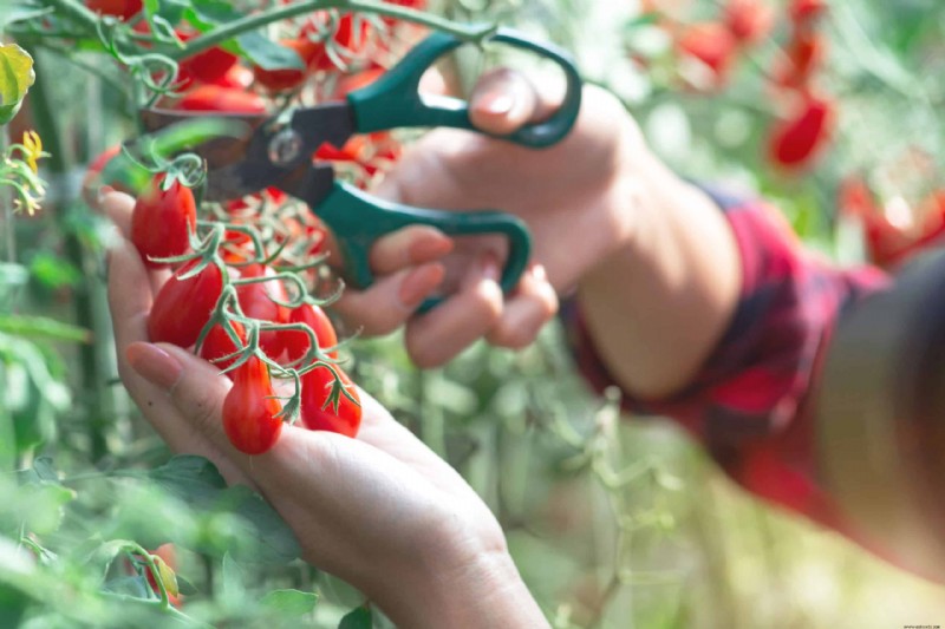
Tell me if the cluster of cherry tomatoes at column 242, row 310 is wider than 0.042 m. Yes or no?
Yes
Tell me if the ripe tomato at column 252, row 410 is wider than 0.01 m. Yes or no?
Yes
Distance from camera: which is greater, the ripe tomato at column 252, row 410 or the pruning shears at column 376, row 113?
In this photo, of the ripe tomato at column 252, row 410 and the pruning shears at column 376, row 113, the more distant one is the pruning shears.
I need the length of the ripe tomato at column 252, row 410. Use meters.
Physically, the ripe tomato at column 252, row 410 is about 0.037 m in length.
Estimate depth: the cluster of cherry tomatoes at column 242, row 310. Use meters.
In this image, the depth of the cluster of cherry tomatoes at column 242, row 310 is roughly 0.735 m.
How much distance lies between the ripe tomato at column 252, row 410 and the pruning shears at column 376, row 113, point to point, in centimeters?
The estimated distance from the pruning shears at column 376, row 113 to the ripe tomato at column 252, row 410 is 22.5 cm.
